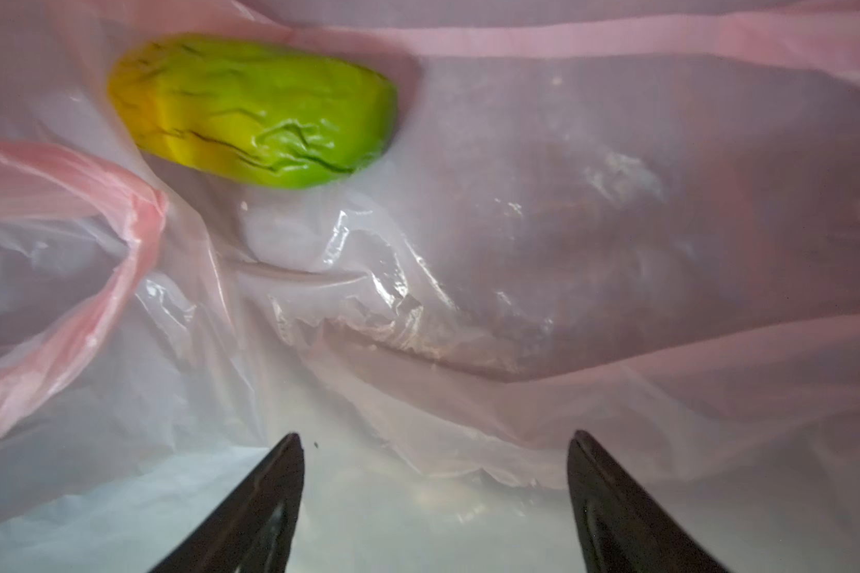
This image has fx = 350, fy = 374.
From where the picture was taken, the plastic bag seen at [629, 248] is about 118 millimetres away.
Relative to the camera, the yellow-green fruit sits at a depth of 115 millimetres.
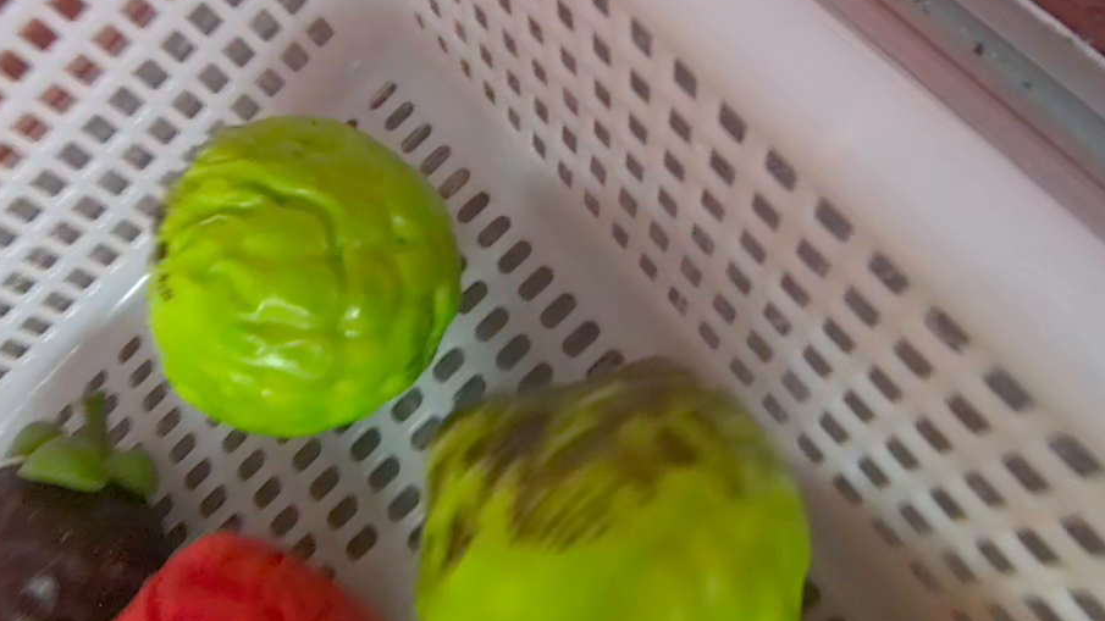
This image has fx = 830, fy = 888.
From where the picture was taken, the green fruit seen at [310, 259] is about 177 millimetres away.
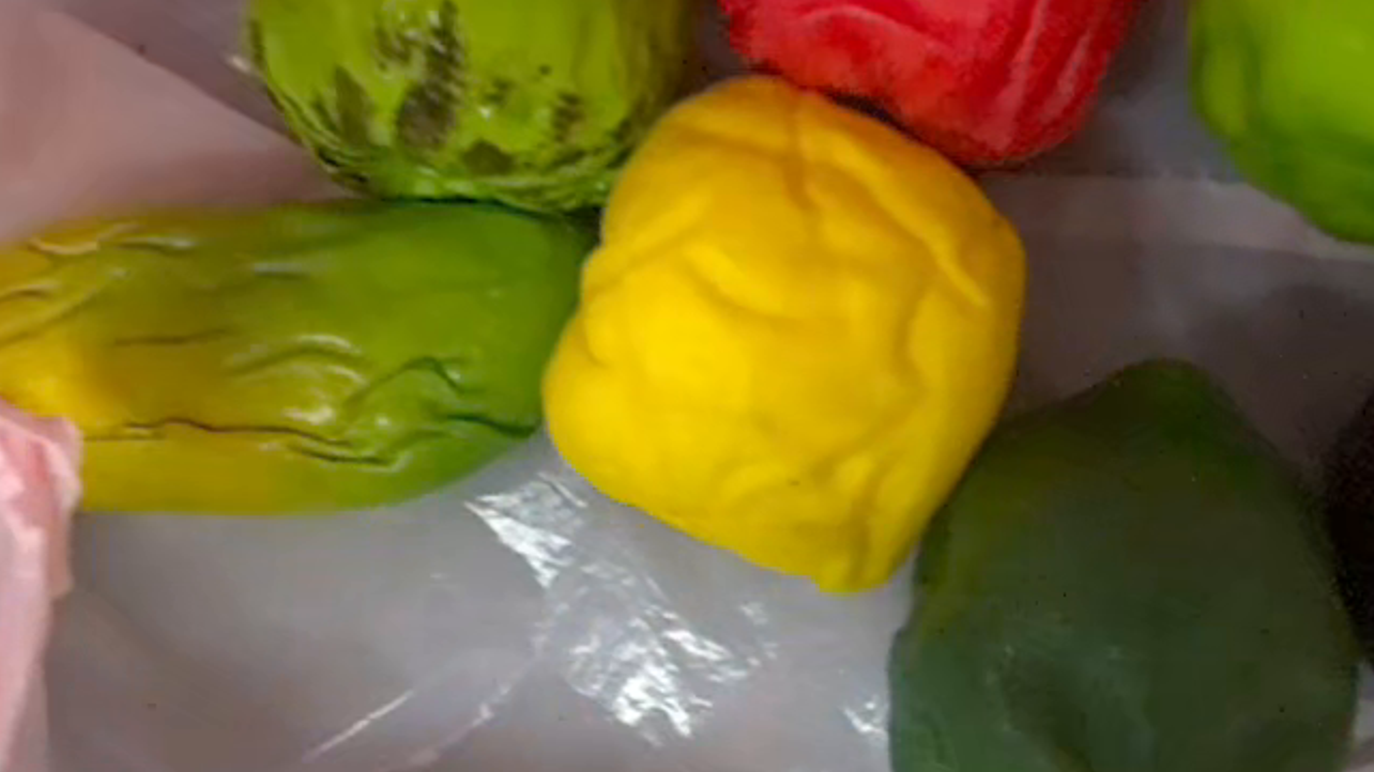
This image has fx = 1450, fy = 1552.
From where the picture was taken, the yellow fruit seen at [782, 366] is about 194 millimetres away.
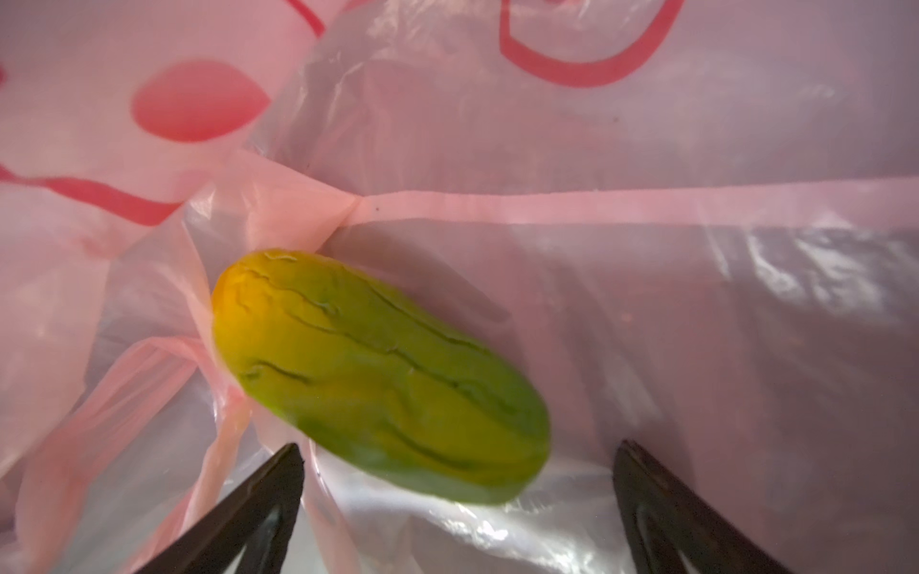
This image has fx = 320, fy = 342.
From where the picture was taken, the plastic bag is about 89 millimetres away.
